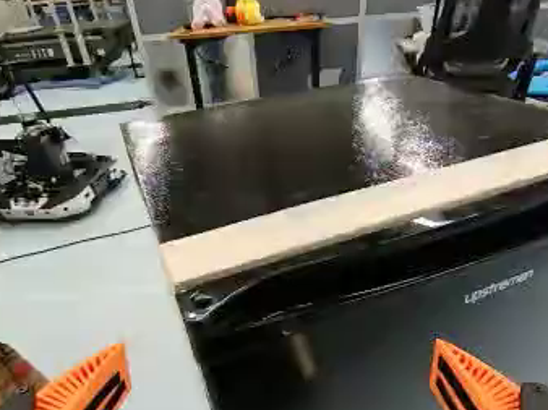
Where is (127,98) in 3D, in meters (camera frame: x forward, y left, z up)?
(4.567, 1.628, 1.160)

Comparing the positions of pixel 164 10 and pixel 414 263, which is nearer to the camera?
pixel 414 263

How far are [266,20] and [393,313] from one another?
305.2cm

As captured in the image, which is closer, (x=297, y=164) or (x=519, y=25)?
(x=297, y=164)

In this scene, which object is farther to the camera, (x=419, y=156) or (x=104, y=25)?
(x=104, y=25)

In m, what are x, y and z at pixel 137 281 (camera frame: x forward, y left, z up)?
(1.557, 0.558, -0.314)

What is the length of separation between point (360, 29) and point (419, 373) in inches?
128.85

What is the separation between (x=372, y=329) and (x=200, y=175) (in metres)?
0.198

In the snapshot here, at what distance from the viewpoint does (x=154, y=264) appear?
1641 mm

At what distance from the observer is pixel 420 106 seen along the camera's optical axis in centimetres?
48.2

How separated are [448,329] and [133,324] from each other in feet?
4.122

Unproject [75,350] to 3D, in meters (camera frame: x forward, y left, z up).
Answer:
(1.233, 0.662, -0.486)

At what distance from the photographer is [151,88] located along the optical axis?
3472 mm

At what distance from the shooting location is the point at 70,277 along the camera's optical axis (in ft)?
5.280

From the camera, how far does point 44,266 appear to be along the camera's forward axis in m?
1.704

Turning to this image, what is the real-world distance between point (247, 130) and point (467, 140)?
223mm

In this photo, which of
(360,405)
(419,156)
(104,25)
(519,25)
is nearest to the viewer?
(360,405)

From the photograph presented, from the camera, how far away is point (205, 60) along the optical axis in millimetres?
3333

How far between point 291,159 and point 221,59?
10.455 ft

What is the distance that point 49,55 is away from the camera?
5186mm

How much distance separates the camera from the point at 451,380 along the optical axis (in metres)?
0.151

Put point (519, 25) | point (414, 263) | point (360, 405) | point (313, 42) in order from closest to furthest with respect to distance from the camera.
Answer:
point (414, 263)
point (360, 405)
point (519, 25)
point (313, 42)

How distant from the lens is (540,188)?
0.956ft
